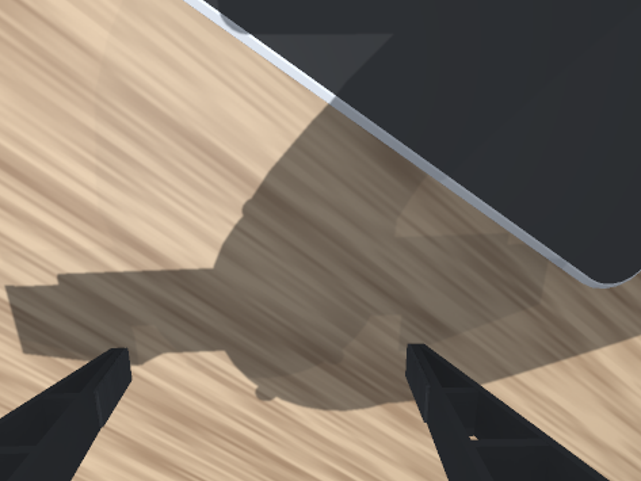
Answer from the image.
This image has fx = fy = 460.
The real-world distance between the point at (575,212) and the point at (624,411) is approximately 3 inches.
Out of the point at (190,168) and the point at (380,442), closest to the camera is the point at (190,168).
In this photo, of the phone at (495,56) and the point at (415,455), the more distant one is the point at (415,455).
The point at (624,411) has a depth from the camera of 5 inches.
